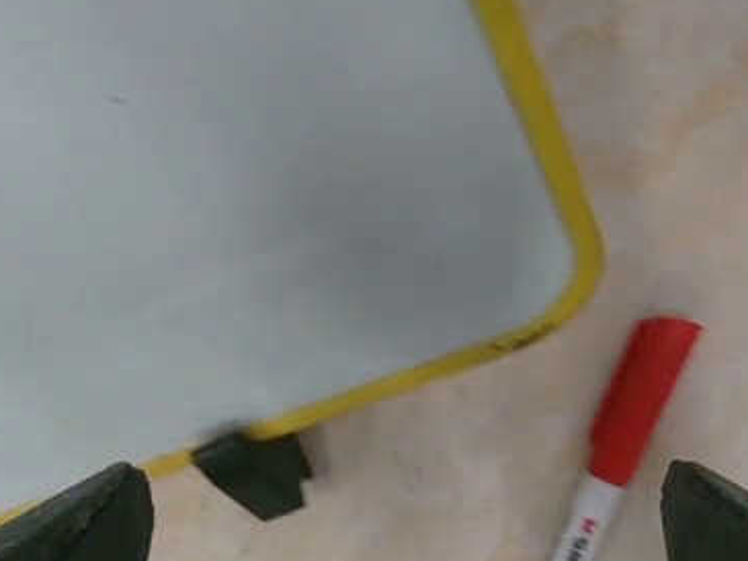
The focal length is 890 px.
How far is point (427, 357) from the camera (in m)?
0.20
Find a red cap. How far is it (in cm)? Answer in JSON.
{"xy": [662, 340], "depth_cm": 20.4}
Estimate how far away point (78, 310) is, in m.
0.17
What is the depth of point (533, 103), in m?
0.15
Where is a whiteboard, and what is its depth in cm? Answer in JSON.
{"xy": [52, 177], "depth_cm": 14.6}
